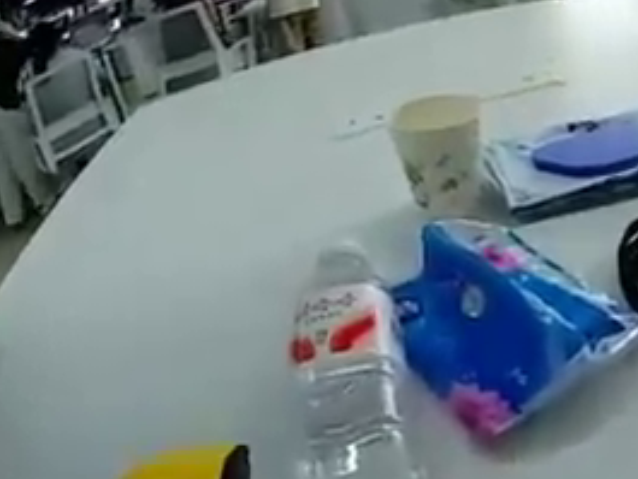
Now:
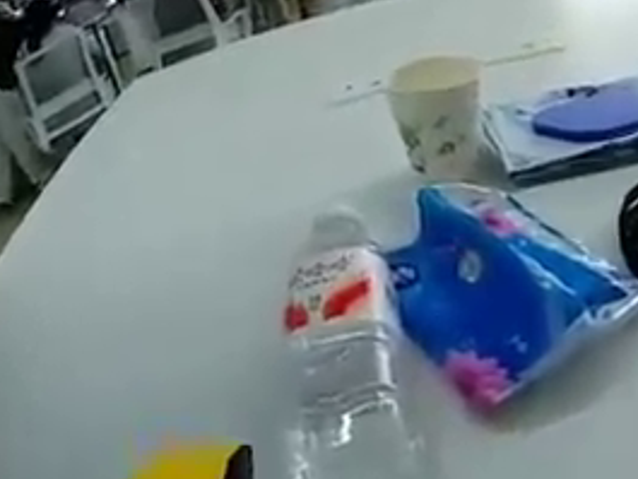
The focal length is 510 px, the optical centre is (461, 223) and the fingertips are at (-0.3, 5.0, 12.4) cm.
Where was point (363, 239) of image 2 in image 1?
[368, 275]
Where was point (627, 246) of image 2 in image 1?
[625, 281]
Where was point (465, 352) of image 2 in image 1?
[468, 385]
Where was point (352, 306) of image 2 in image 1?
[358, 341]
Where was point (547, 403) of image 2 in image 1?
[548, 434]
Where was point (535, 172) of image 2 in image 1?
[537, 207]
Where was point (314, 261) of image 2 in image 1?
[319, 296]
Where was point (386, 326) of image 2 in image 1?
[391, 359]
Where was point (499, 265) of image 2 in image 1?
[501, 300]
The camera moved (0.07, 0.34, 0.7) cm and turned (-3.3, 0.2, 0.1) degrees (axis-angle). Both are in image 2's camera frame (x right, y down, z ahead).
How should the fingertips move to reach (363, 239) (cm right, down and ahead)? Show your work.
In image 1: (368, 275)
Lens distortion: small
Without the rotation = (368, 275) rotated by (3.3, -0.2, -0.1) degrees = (367, 246)
Parallax in y = 246 - 239 = 7 px, too small to triangulate
Depth by eye: about 26.5 cm
Right of the camera = (x - centre x) * depth / focal length = (363 - 461) * 26.5 / 510 = -5.1 cm
Down from the camera = (y - centre y) * depth / focal length = (239 - 223) * 26.5 / 510 = 0.8 cm
Offset = (right, down, depth) - fingertips = (-5.1, 0.8, 26.5) - (-0.3, 5.0, 12.4) = (-4.8, -4.2, 14.1) cm
If I closed now, would that point be between the fingertips? no
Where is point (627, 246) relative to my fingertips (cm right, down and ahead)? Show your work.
In image 1: (625, 281)
Lens distortion: small
Without the rotation = (625, 281) rotated by (3.3, -0.2, -0.1) degrees = (622, 251)
Parallax in x = 622 - 627 = -5 px, too small to triangulate
Depth by eye: about 28.1 cm
Right of the camera: about 9.5 cm
Down from the camera: about 1.3 cm
Offset = (right, down, depth) - fingertips = (9.5, 1.3, 28.1) - (-0.3, 5.0, 12.4) = (9.8, -3.7, 15.7) cm
If I closed now, would that point be between the fingertips? no
